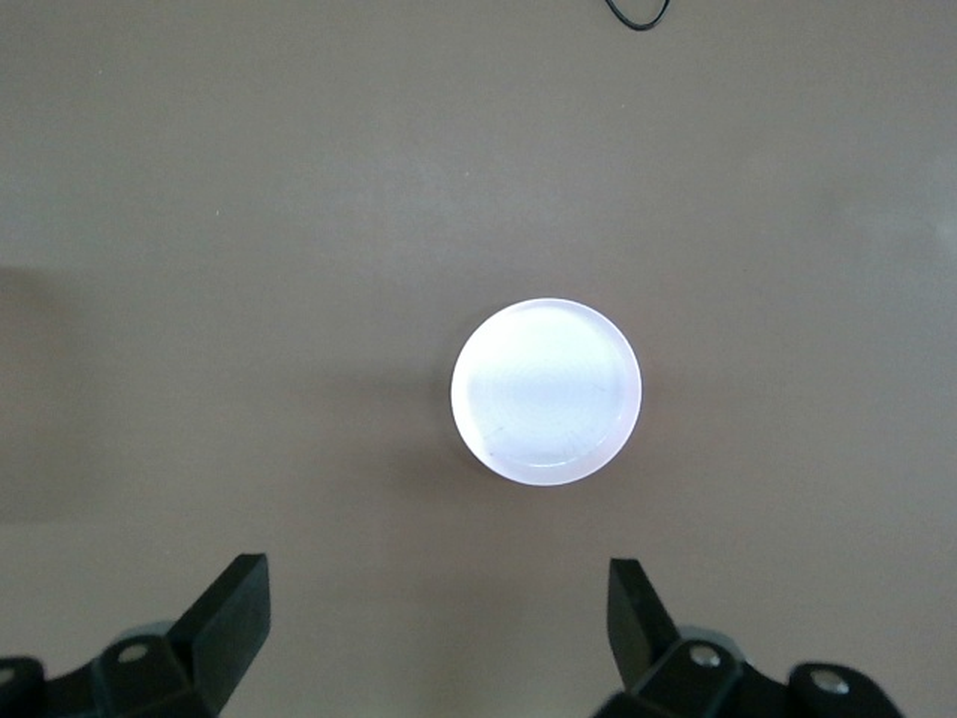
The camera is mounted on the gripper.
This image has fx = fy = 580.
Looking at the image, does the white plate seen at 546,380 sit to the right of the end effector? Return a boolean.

True

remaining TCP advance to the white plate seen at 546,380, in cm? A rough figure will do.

Approx. 41 cm.

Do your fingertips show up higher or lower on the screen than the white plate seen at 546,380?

Lower.

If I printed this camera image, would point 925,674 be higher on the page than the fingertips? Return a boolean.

False.

